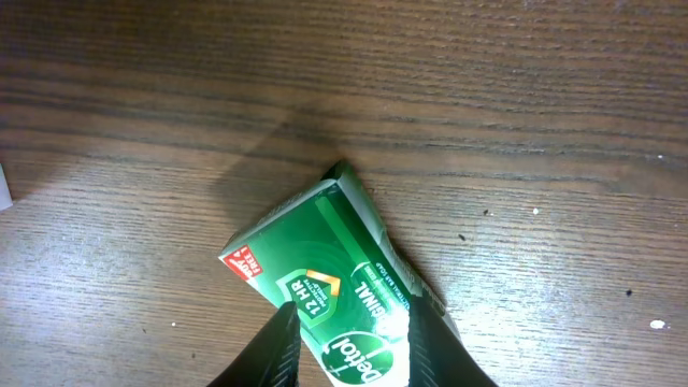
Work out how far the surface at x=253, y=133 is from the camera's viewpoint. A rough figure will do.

14 centimeters.

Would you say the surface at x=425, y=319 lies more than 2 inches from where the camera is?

Yep

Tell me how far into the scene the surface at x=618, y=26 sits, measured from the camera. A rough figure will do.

Depth: 12 centimeters.

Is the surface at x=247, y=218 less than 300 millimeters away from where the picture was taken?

Yep

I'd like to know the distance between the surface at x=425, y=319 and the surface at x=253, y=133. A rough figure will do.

About 9 centimeters, straight-line.

